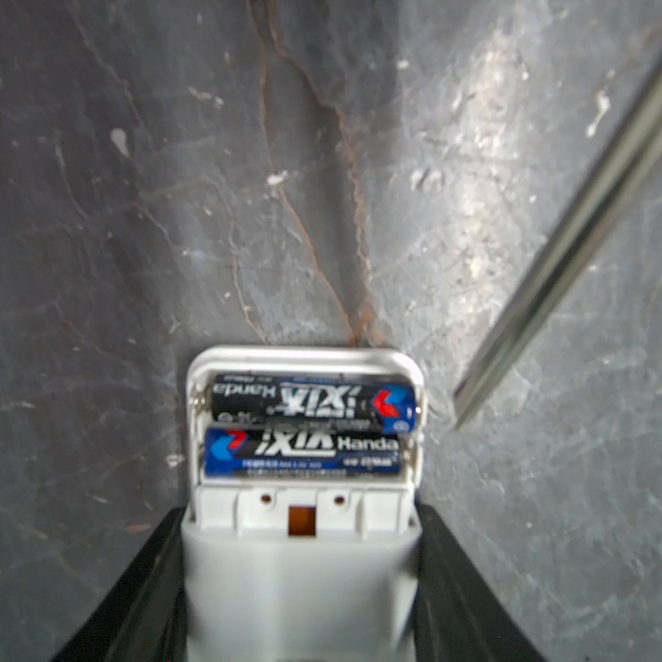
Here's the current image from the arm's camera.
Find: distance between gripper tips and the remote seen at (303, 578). My estimate: 0.016 meters.
